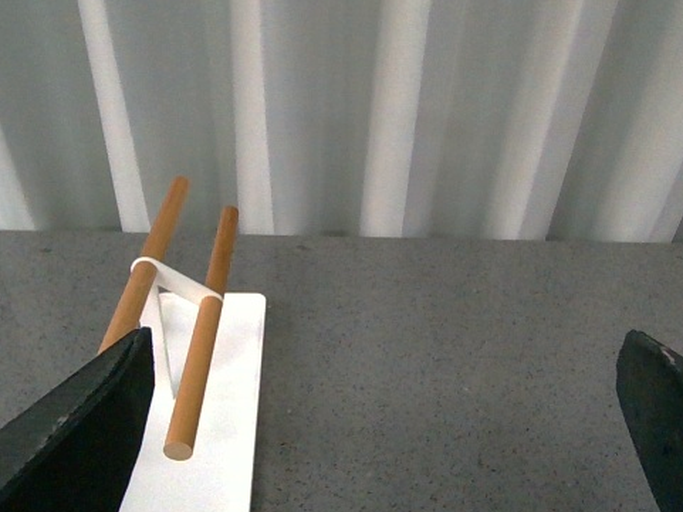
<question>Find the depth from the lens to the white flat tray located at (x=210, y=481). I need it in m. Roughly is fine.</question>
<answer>About 0.39 m from the camera.</answer>
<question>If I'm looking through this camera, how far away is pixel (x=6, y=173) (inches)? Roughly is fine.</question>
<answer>It's about 24 in away.</answer>
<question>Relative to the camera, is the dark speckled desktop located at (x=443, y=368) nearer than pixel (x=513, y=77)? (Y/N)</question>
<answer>Y</answer>
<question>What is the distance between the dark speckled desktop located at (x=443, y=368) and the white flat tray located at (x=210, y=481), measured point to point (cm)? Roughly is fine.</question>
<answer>Best guess: 22 cm.</answer>
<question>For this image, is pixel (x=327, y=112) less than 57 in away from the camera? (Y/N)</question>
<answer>Y</answer>
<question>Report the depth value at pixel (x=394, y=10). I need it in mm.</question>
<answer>Roughly 535 mm from the viewpoint.</answer>
